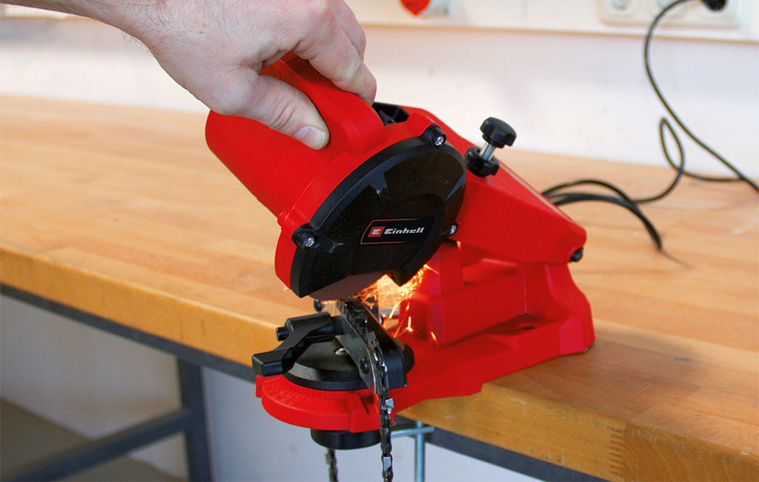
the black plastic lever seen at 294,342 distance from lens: 62.0 centimetres.
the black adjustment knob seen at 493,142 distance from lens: 63.6 centimetres.
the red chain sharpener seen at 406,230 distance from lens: 58.9 centimetres.
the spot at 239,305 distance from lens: 76.3 centimetres.
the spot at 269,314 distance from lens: 74.5 centimetres.
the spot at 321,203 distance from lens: 56.0 centimetres.
